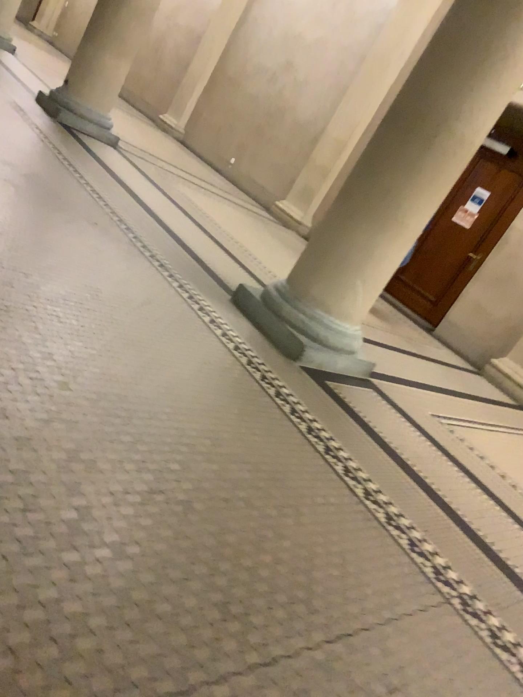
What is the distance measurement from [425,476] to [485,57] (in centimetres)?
209

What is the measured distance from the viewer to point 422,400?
382cm

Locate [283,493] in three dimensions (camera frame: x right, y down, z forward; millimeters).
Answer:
(73, 496, 1895)

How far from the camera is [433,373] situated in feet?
15.3

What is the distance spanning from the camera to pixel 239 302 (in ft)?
11.5

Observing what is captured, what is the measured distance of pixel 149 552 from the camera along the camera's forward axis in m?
1.34

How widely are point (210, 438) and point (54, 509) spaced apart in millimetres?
710

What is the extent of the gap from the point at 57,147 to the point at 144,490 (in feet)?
12.5

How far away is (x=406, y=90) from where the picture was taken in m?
3.09

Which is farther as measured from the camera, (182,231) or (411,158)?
(182,231)

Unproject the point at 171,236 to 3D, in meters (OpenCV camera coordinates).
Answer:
(-0.61, -0.72, 4.00)

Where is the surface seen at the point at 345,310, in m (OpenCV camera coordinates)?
(0.50, -0.18, 3.39)

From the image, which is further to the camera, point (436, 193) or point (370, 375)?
point (370, 375)

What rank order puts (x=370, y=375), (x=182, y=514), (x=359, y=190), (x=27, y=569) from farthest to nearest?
(x=370, y=375), (x=359, y=190), (x=182, y=514), (x=27, y=569)

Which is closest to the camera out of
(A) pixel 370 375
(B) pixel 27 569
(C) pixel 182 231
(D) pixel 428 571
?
(B) pixel 27 569

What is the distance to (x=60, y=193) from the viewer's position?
3520mm

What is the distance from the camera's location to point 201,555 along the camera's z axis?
56.0 inches

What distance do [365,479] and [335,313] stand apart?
1.29 meters

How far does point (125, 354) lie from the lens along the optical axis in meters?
2.16

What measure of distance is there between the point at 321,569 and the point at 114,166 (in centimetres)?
416

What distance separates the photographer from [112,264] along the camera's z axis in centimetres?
294

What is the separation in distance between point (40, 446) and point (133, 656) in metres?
0.58

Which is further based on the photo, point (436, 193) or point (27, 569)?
point (436, 193)
